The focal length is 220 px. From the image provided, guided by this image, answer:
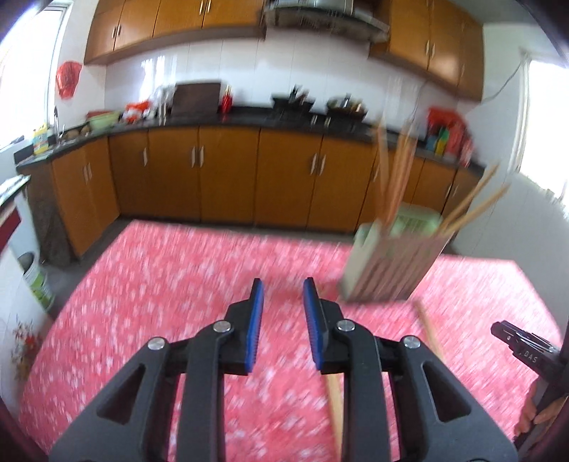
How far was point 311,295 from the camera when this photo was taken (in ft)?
0.332

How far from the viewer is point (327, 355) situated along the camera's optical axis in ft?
0.218

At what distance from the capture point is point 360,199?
4.830 ft

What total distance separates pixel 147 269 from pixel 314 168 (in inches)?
47.62

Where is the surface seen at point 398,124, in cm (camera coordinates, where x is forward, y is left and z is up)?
(166.9, -107.3, 101.5)

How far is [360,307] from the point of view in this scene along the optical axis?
315 mm

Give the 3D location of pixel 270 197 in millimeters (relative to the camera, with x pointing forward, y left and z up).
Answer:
(1449, 89, 236)

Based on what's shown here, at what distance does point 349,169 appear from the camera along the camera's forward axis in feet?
4.436

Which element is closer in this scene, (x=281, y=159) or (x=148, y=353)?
(x=148, y=353)

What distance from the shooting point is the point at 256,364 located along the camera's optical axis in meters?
0.222

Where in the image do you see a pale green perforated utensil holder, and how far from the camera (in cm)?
(391, 259), 26.0 cm

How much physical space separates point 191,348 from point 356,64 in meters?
2.089

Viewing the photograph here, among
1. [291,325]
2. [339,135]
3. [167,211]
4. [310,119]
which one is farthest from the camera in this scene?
[167,211]

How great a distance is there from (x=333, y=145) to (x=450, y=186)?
3.572 ft

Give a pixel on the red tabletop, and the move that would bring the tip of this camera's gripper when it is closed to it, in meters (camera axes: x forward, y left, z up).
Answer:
(178,284), offset (0.175, 0.164, -0.047)

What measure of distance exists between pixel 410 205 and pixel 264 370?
167.3cm

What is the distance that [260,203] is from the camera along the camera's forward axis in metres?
1.474

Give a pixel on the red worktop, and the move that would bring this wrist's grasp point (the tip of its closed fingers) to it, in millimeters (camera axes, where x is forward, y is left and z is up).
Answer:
(160, 284), offset (166, 193, -48)

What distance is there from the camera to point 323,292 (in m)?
0.337

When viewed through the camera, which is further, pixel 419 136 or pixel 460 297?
pixel 419 136
